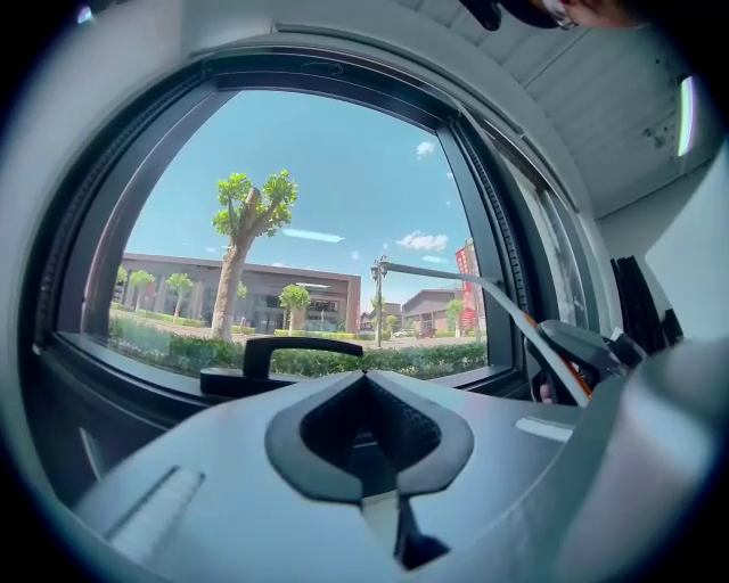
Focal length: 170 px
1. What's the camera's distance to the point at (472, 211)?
0.335 m
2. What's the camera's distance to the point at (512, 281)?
0.256 m
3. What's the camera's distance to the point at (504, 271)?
0.270 m
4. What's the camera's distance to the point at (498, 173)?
0.298 m
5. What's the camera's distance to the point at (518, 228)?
0.264 m
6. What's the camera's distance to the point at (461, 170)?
0.360 m
